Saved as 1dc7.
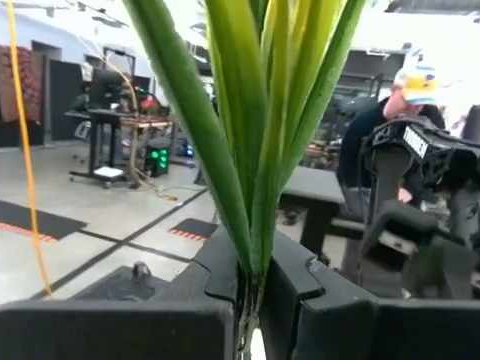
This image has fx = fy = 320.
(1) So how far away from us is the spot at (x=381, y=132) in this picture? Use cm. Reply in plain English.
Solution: Judging by eye, the spot at (x=381, y=132) is 58.3 centimetres from the camera.
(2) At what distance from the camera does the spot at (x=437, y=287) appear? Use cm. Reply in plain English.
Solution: The scene depth at the spot at (x=437, y=287) is 25.0 centimetres.
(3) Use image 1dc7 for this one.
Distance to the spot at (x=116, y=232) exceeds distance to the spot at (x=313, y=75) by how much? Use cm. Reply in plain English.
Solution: The range offset of the spot at (x=116, y=232) beyond the spot at (x=313, y=75) is 297.0 centimetres.
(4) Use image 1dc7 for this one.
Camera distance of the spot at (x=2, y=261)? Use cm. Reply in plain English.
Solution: The image puts the spot at (x=2, y=261) at a depth of 227.0 centimetres.
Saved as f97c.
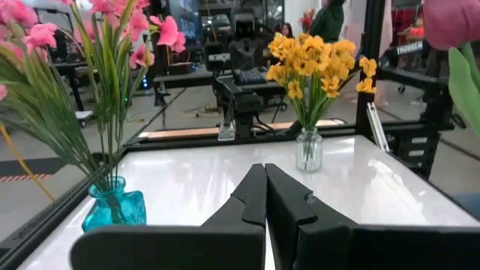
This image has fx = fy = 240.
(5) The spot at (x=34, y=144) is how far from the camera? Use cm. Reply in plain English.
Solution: The camera is separated from the spot at (x=34, y=144) by 320.1 centimetres.
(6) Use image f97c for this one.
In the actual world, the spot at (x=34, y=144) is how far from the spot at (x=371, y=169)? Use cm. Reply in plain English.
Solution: The real-world distance between the spot at (x=34, y=144) and the spot at (x=371, y=169) is approximately 404.8 centimetres.
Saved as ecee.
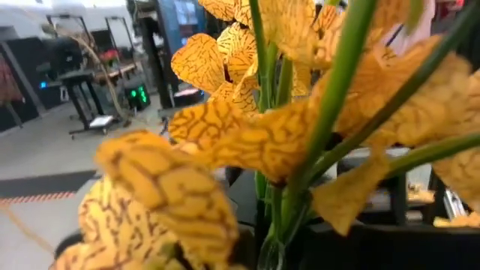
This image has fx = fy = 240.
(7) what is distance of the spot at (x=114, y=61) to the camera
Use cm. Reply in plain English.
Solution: From the viewpoint of this photo, the spot at (x=114, y=61) is 490.2 centimetres away.
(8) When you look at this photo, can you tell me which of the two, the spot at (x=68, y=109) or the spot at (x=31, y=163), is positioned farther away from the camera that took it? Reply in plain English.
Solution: Of the spot at (x=68, y=109) and the spot at (x=31, y=163), the one with the larger depth is the spot at (x=68, y=109).
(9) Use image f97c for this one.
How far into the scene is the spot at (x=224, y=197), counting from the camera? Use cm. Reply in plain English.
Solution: Looking through the camera, the spot at (x=224, y=197) is about 50.0 centimetres away.
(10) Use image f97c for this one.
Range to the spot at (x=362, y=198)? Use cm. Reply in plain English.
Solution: Judging by eye, the spot at (x=362, y=198) is 46.9 centimetres from the camera.
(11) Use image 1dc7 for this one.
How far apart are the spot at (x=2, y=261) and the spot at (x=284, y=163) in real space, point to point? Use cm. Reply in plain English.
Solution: A straight line from the spot at (x=2, y=261) to the spot at (x=284, y=163) would be 289.8 centimetres long.
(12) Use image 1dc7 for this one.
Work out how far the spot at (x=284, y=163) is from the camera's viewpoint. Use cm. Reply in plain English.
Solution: From where the picture was taken, the spot at (x=284, y=163) is about 7.9 centimetres away.
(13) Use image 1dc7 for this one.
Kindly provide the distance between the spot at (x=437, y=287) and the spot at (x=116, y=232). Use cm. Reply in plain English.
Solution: The direct distance between the spot at (x=437, y=287) and the spot at (x=116, y=232) works out to 313.4 centimetres.
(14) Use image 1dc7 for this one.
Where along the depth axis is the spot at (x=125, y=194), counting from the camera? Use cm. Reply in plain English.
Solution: The camera sees the spot at (x=125, y=194) at a depth of 421.0 centimetres.
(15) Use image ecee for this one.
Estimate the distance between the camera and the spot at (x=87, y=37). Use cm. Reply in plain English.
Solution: The distance between the camera and the spot at (x=87, y=37) comes out to 460.5 centimetres.
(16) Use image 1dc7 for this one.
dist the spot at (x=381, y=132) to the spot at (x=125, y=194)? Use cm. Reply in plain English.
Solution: The estimated distance from the spot at (x=125, y=194) to the spot at (x=381, y=132) is 404.7 centimetres.
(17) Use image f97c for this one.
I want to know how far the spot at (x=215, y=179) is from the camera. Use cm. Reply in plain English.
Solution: The scene depth at the spot at (x=215, y=179) is 56.7 centimetres.
